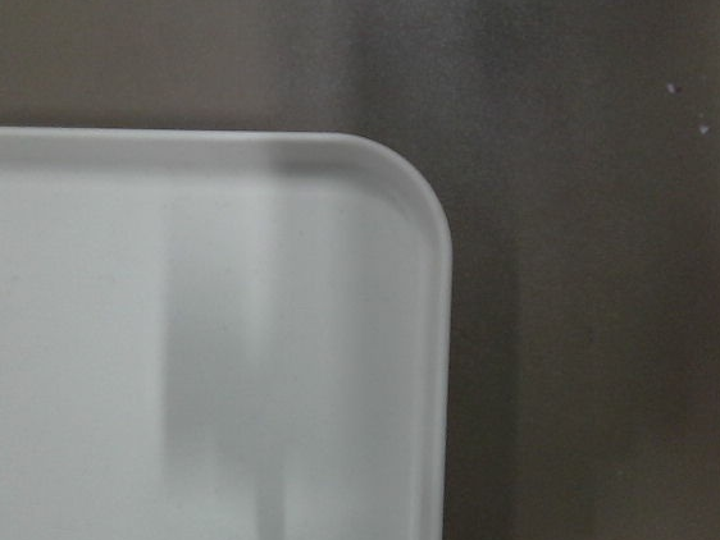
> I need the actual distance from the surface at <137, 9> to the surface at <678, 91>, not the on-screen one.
17 cm
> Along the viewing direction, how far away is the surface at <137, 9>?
19 cm
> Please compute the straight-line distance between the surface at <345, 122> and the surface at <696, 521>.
15 cm
